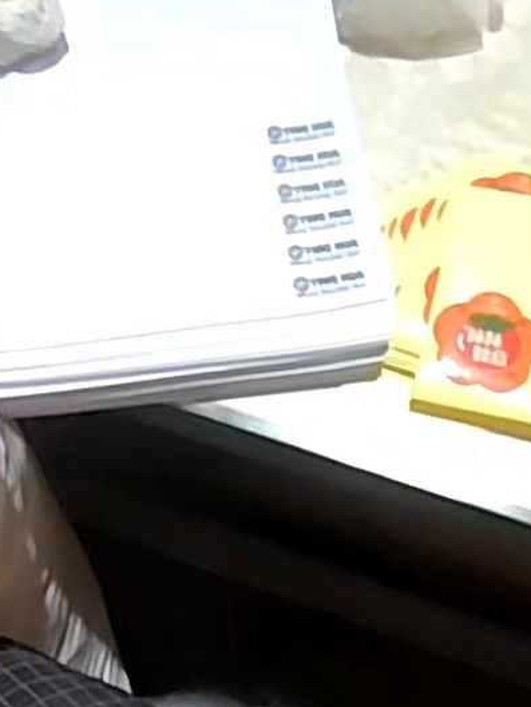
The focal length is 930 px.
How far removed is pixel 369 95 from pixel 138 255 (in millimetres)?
186

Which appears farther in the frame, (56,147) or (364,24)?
(364,24)

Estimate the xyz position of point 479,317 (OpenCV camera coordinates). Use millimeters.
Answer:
(109, -18, 486)

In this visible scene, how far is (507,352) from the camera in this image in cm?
47.9

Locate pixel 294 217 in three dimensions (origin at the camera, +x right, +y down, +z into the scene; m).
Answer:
(0.015, -0.070, 0.500)

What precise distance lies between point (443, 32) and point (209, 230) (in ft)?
0.67

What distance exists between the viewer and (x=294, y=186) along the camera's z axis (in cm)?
50.9

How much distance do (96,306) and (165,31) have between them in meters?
0.18

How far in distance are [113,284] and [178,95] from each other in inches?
4.81

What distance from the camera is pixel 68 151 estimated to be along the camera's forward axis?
1.710 ft

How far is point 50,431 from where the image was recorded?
905 mm

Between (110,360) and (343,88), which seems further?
(343,88)

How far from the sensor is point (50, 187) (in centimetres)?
51.0

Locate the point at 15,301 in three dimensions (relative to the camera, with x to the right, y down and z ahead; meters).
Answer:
(-0.128, -0.026, 0.481)

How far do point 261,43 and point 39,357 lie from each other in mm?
225

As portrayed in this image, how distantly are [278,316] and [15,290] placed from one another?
0.14 metres

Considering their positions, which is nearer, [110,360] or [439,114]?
[110,360]

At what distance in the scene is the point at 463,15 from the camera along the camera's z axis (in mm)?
581

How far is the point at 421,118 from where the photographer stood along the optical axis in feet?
1.88

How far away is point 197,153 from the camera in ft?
1.71

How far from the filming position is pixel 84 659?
703 millimetres
